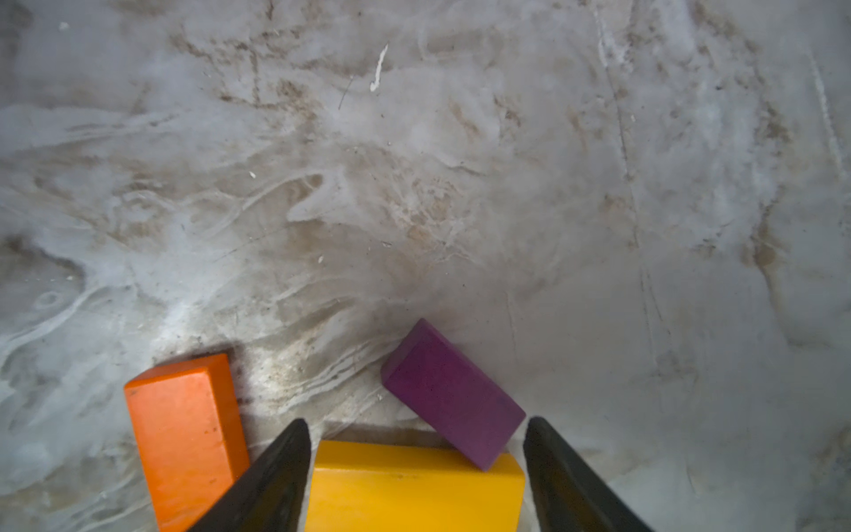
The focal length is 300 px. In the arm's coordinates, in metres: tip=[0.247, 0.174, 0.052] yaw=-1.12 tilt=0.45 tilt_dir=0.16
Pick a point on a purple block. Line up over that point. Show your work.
Purple block: pixel (430, 375)
Spot straight below the gripper: (413, 398)
Offset right in the image ≈ 0.007 m
Offset up in the image ≈ 0.008 m
Image right, in the arm's axes = (cos(yaw), sin(yaw)) = (cos(-1.12), sin(-1.12)) = (0.436, -0.900)
Image up, in the arm's axes = (-sin(yaw), cos(yaw)) = (0.900, 0.436)
Move = offset right × image right + offset up × image up = 0.007 × (0.436, -0.900) + 0.008 × (0.900, 0.436) = (0.010, -0.003) m
Goal = tip + move = (0.247, 0.174) + (0.010, -0.003) = (0.257, 0.171) m
Distance to move = √(0.010² + (-0.003)²) = 0.010 m
Lined up to begin with (within 0.02 m)? 0.010 < 0.02, so yes
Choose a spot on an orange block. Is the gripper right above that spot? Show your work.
Orange block: pixel (181, 400)
Spot straight below the gripper: (413, 398)
Offset right in the image ≈ -0.084 m
Offset up in the image ≈ 0.004 m
Image right, in the arm's axes = (cos(yaw), sin(yaw)) = (cos(-1.12), sin(-1.12)) = (0.436, -0.900)
Image up, in the arm's axes = (-sin(yaw), cos(yaw)) = (0.900, 0.436)
Move = offset right × image right + offset up × image up = -0.084 × (0.436, -0.900) + 0.004 × (0.900, 0.436) = (-0.033, 0.077) m
Goal = tip + move = (0.247, 0.174) + (-0.033, 0.077) = (0.214, 0.251) m
Distance to move = √((-0.033)² + 0.077²) = 0.084 m
Lined up (within 0.02 m)? 0.084 ≥ 0.02, so no
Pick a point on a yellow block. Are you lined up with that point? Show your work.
Yellow block: pixel (379, 488)
Spot straight below the gripper: (413, 398)
Offset right in the image ≈ -0.013 m
Offset up in the image ≈ -0.035 m
Image right, in the arm's axes = (cos(yaw), sin(yaw)) = (cos(-1.12), sin(-1.12)) = (0.436, -0.900)
Image up, in the arm's axes = (-sin(yaw), cos(yaw)) = (0.900, 0.436)
Move = offset right × image right + offset up × image up = -0.013 × (0.436, -0.900) + (-0.035) × (0.900, 0.436) = (-0.037, -0.004) m
Goal = tip + move = (0.247, 0.174) + (-0.037, -0.004) = (0.210, 0.170) m
Distance to move = √((-0.037)² + (-0.004)²) = 0.037 m
Lined up (within 0.02 m)? 0.037 ≥ 0.02, so no
